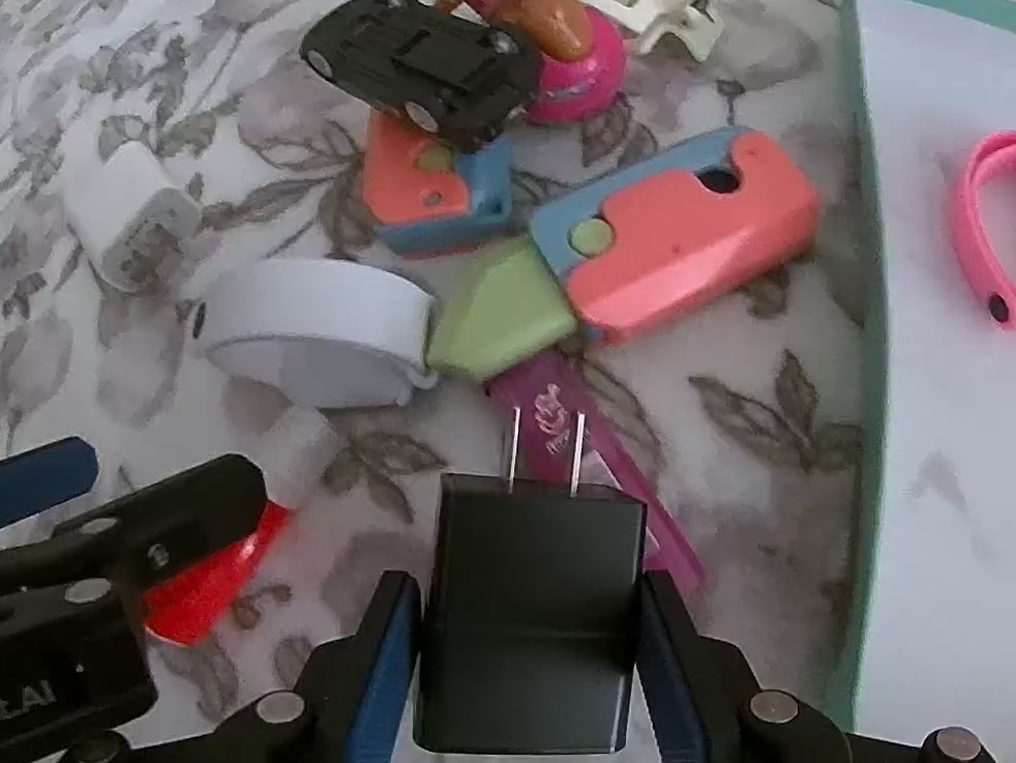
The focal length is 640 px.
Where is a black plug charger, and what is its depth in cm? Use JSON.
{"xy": [533, 604], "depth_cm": 10.7}
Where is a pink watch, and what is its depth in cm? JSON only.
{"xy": [1010, 150], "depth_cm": 13.1}
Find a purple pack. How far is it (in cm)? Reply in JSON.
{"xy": [544, 384], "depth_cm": 15.1}
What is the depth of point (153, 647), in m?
0.16
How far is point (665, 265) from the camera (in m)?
0.14
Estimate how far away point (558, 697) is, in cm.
10.6
